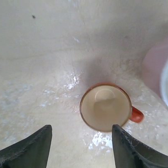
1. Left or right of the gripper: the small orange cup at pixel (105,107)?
Right for the small orange cup at pixel (105,107).
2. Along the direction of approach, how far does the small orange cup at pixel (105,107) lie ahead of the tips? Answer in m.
Estimated 0.050 metres.
